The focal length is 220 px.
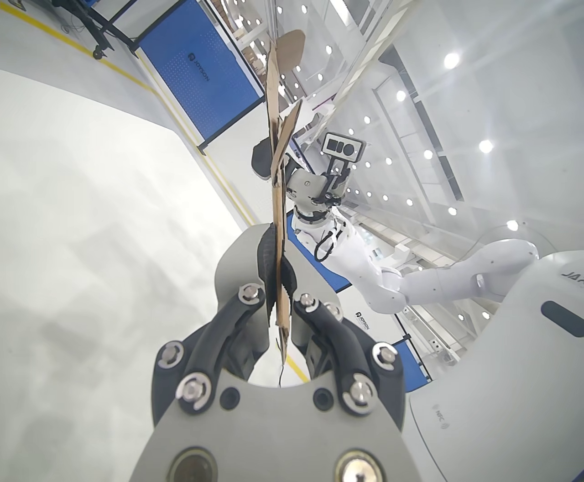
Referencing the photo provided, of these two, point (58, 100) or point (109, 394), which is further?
point (58, 100)

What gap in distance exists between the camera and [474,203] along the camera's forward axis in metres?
4.516

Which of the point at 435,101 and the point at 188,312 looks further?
the point at 435,101

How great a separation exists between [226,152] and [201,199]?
8.692 ft

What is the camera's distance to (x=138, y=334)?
0.223 m

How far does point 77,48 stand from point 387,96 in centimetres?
560.0

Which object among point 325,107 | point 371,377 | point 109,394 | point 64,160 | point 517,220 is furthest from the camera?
point 325,107

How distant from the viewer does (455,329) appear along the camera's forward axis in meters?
5.377

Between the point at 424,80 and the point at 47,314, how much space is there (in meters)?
5.560

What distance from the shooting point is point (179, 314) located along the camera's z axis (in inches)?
11.48

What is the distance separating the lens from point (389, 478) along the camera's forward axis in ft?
0.139

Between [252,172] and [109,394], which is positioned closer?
[109,394]

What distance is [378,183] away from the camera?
22.711 ft

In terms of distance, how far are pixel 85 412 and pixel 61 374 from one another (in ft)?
0.108

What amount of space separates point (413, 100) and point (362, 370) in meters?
5.901

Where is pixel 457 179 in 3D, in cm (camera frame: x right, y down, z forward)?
(386.3, -141.1, 453.5)

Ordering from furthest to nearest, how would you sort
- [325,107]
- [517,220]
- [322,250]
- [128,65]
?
1. [325,107]
2. [517,220]
3. [128,65]
4. [322,250]

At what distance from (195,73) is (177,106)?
0.468 meters

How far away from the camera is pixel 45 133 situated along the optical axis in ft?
0.751

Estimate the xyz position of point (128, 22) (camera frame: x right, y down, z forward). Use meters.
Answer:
(-1.756, -2.587, 2.267)

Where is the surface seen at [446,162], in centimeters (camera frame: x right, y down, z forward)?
(364.3, -179.9, 457.9)

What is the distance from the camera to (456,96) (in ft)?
11.361

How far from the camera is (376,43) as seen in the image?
3.678m
